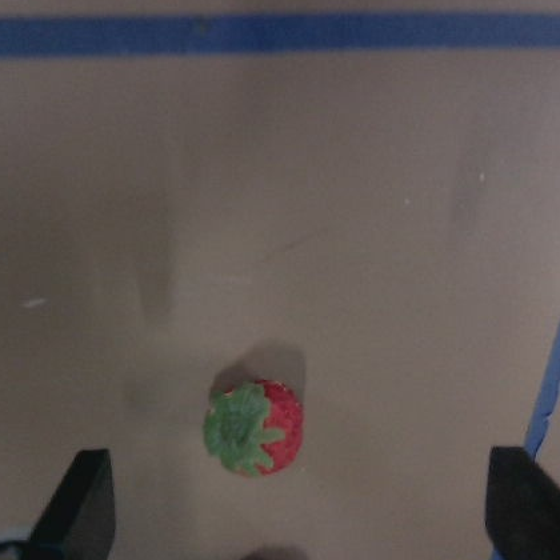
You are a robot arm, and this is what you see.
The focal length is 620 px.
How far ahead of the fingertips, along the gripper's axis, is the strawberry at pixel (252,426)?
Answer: 2.5 centimeters
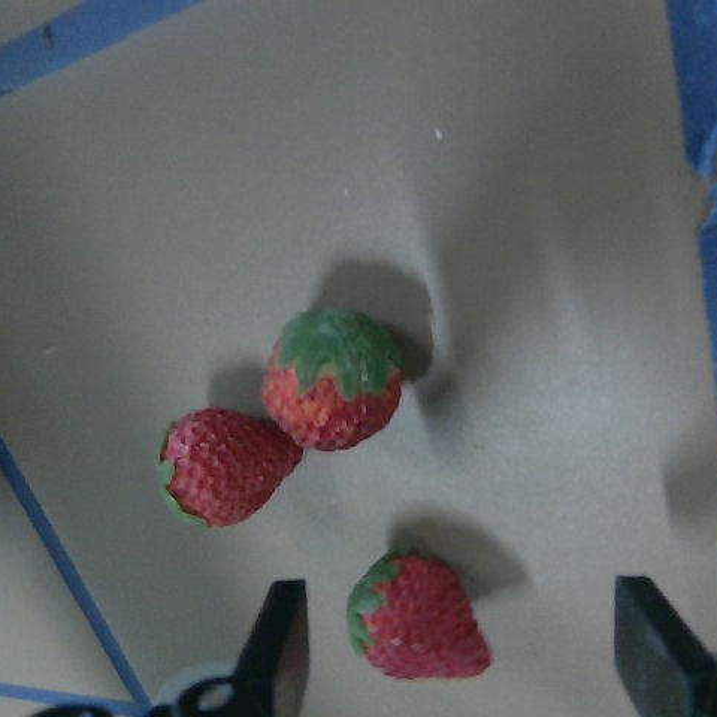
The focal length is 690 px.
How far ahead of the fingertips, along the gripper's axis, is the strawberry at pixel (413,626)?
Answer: 1.8 centimeters
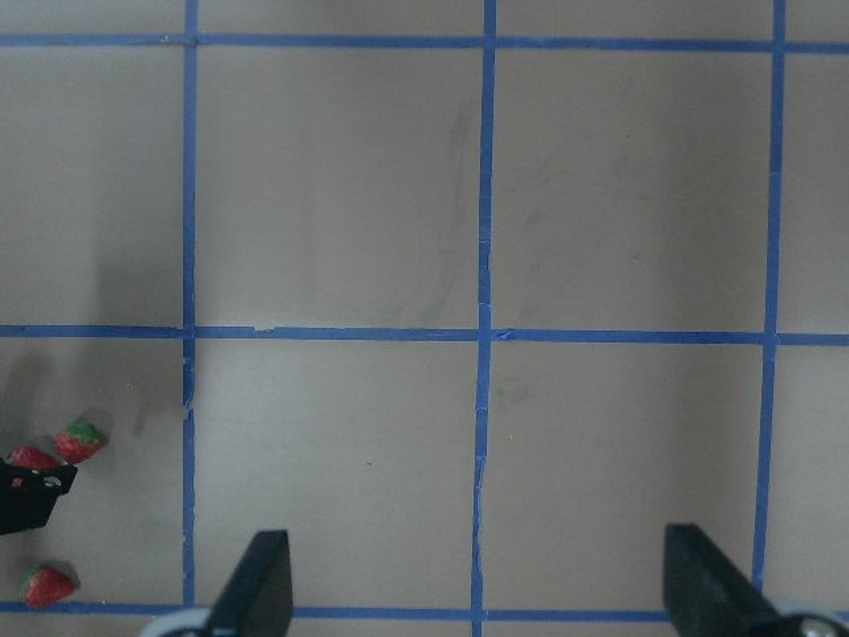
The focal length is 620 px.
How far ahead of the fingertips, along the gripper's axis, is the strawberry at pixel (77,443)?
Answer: 31.3 centimeters
